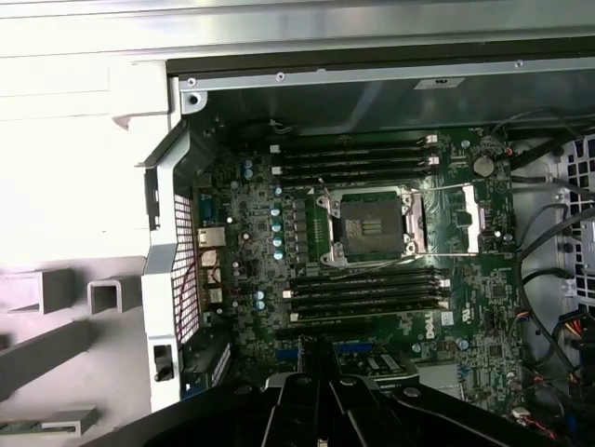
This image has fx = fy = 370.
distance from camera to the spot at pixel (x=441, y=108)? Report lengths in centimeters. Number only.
30
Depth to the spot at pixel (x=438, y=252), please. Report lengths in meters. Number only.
0.36
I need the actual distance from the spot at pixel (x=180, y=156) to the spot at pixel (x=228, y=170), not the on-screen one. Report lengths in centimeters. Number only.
14
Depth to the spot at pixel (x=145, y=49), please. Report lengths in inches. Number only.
15
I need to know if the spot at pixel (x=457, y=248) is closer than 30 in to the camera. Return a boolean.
True
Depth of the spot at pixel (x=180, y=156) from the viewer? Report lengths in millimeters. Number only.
219
